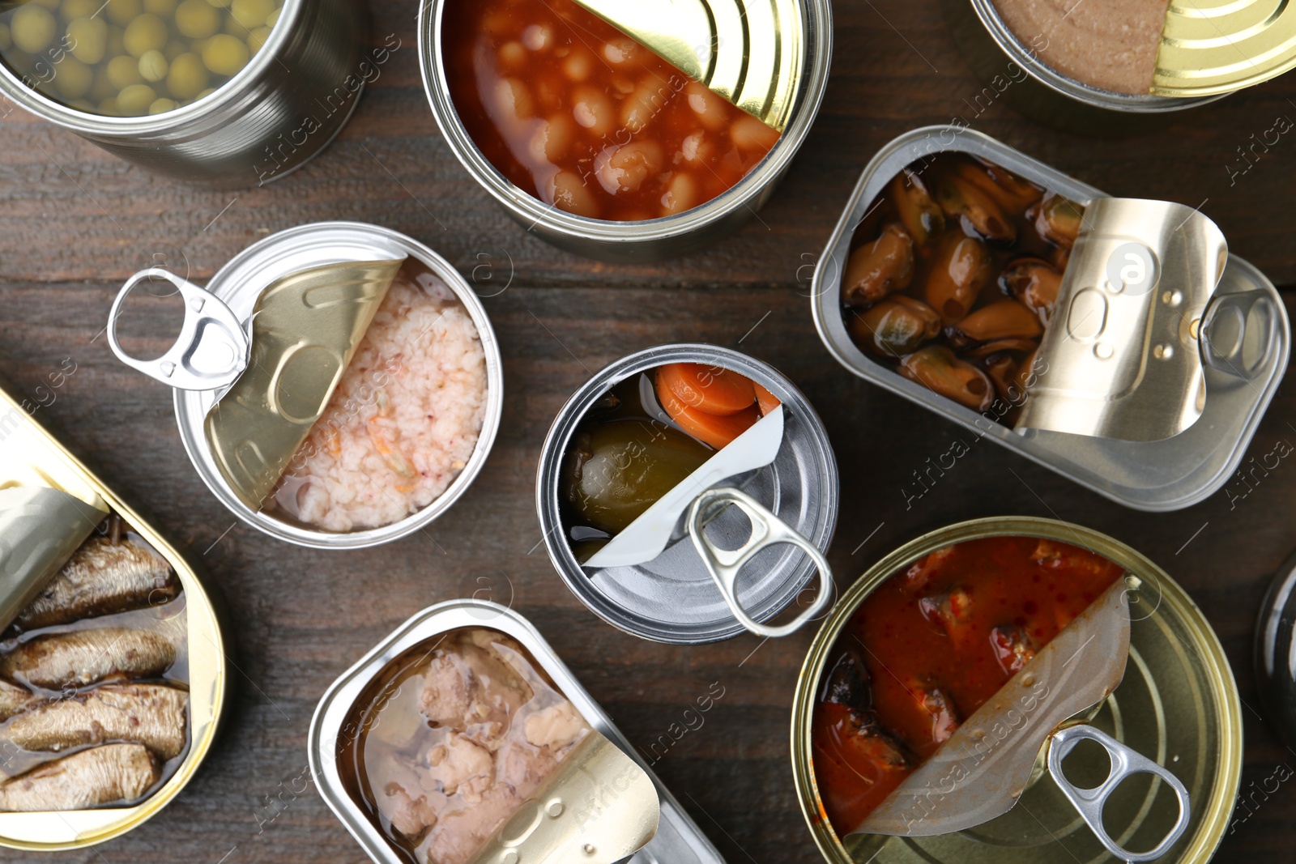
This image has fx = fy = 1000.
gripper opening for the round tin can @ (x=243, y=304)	7.7 cm
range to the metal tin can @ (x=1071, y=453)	23.1 cm
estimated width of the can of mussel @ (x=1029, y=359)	6.0 cm
